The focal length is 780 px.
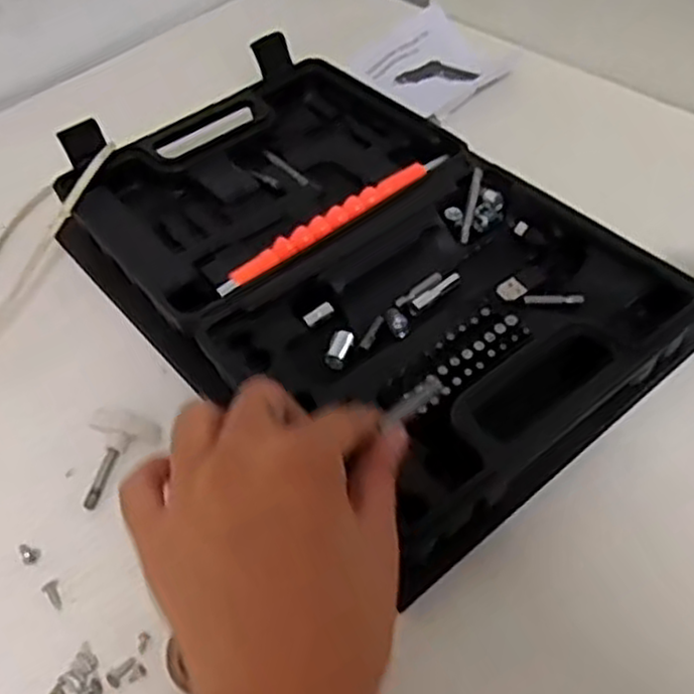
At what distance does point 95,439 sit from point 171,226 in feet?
0.462

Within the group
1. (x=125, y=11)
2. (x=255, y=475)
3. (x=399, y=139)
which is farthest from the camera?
(x=125, y=11)

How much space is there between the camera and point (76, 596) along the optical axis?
1.136ft

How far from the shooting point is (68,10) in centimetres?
61.8

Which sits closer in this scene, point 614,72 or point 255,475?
point 255,475

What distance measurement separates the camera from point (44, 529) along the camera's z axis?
369 millimetres

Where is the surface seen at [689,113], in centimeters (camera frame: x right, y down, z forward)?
(24.5, -16.7, 54.9)

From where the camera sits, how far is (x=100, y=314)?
0.458 meters

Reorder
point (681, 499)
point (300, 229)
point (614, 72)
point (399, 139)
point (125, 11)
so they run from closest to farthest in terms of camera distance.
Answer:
point (681, 499), point (300, 229), point (399, 139), point (614, 72), point (125, 11)

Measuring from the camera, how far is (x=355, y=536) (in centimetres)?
24.4

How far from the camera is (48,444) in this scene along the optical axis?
0.398 metres

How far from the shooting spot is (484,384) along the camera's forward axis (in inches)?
13.82

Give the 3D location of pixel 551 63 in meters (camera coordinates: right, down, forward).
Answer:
(0.160, -0.222, 0.605)

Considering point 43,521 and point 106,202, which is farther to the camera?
point 106,202

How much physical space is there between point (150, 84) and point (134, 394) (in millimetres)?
264

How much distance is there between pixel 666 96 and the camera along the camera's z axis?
0.555 metres

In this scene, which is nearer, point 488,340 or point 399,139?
point 488,340

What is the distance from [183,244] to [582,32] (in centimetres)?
34.2

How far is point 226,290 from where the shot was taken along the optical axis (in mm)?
423

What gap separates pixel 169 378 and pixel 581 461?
221 millimetres

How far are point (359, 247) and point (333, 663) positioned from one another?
249 millimetres

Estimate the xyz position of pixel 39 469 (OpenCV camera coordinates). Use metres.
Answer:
(-0.152, 0.061, 0.389)

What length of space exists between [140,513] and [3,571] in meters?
0.132
